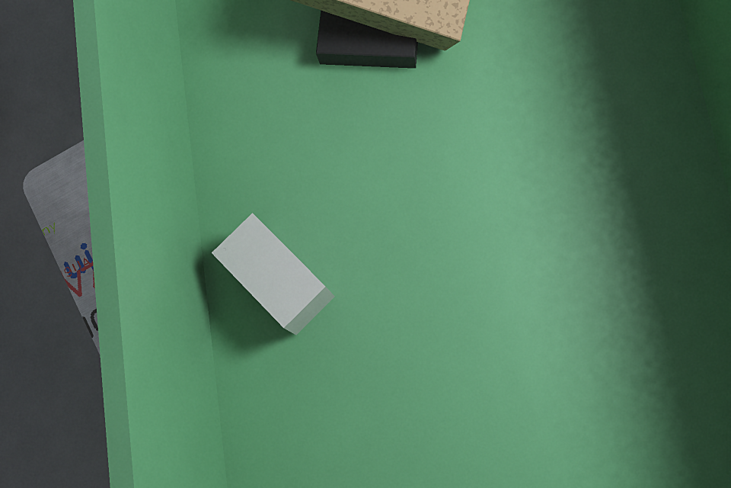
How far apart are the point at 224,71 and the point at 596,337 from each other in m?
0.34

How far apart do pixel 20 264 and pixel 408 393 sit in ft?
1.01

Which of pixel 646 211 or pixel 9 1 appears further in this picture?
pixel 9 1

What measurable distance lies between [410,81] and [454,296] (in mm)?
166

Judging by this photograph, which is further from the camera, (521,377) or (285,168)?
(285,168)

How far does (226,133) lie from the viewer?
631 mm

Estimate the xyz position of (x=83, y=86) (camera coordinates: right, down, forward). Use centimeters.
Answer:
(-15.7, -8.8, 46.5)

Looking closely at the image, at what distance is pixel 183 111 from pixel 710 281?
397 millimetres

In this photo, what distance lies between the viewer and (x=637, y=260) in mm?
577

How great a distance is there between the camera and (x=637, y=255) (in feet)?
1.89

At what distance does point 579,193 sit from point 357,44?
0.19 m

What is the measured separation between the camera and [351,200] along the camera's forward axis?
608mm

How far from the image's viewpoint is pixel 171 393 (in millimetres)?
494

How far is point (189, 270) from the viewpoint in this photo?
57.4cm

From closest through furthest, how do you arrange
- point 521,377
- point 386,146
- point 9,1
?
point 521,377, point 386,146, point 9,1

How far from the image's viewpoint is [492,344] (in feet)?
1.89

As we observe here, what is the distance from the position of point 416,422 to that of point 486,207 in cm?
15.9

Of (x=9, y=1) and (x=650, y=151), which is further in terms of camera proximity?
(x=9, y=1)

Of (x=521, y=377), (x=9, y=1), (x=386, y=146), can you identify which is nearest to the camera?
(x=521, y=377)

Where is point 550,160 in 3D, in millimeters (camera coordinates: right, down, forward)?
(133, -60, 599)

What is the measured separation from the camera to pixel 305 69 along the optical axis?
2.082ft

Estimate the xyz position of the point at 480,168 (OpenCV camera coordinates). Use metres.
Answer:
(0.083, -0.055, 0.603)

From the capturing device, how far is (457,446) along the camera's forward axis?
56.3 centimetres
